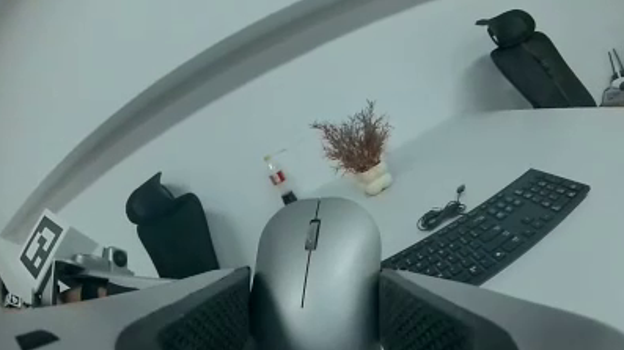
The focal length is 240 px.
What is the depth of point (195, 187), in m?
1.038
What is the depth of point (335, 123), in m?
1.028
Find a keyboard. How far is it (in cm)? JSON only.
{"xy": [481, 242], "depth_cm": 28.9}
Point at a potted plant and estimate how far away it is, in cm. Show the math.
Location: (356, 142)
Edge pixels: (333, 164), (387, 138)
Span in the image = √((387 - 333)² + (164 - 138)²) = 60 px
Real span ≈ 17.8 cm
Distance from the camera = focal length × real span / span in the image = 240 × 17.8 / 60 = 71.2 cm
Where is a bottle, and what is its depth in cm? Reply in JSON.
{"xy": [275, 173], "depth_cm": 100.8}
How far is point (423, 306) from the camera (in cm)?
6.2
